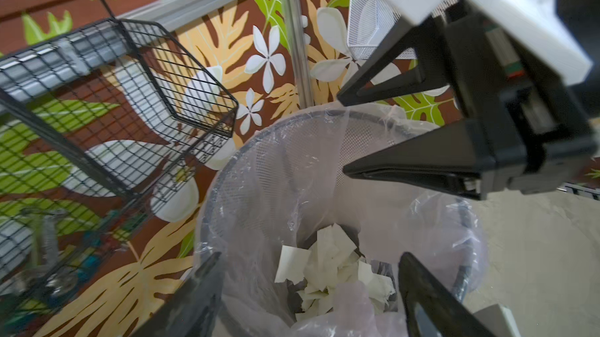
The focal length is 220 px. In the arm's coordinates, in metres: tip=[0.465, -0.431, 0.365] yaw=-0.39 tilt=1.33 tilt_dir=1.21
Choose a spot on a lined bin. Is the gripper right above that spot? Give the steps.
Lined bin: at (269, 163)
Where the gripper would land: (328, 318)
Gap right in the image ≈ -0.069 m
Gap up in the image ≈ 0.164 m
Image right, in the arm's axes = (cos(yaw), sin(yaw)) = (cos(-0.39), sin(-0.39)) = (0.925, -0.380)
Image up, in the arm's axes = (-sin(yaw), cos(yaw)) = (0.380, 0.925)
Move = gap right * image right + gap up * image up = -0.069 * (0.925, -0.380) + 0.164 * (0.380, 0.925) = (-0.002, 0.178) m
Goal = tip + move = (0.465, -0.431) + (-0.002, 0.178) = (0.463, -0.253) m
Distance to move = sqrt((-0.002)^2 + 0.178^2) = 0.178 m
Lined up (within 0.02 m)? 0.178 >= 0.02, so no
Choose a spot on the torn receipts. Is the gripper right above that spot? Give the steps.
Torn receipts: at (334, 270)
Where the gripper would land: (328, 318)
Gap right in the image ≈ -0.003 m
Gap up in the image ≈ 0.107 m
Image right, in the arm's axes = (cos(yaw), sin(yaw)) = (cos(-0.39), sin(-0.39)) = (0.925, -0.380)
Image up, in the arm's axes = (-sin(yaw), cos(yaw)) = (0.380, 0.925)
Move = gap right * image right + gap up * image up = -0.003 * (0.925, -0.380) + 0.107 * (0.380, 0.925) = (0.038, 0.100) m
Goal = tip + move = (0.465, -0.431) + (0.038, 0.100) = (0.503, -0.331) m
Distance to move = sqrt(0.038^2 + 0.100^2) = 0.107 m
Lined up (within 0.02 m)? 0.107 >= 0.02, so no
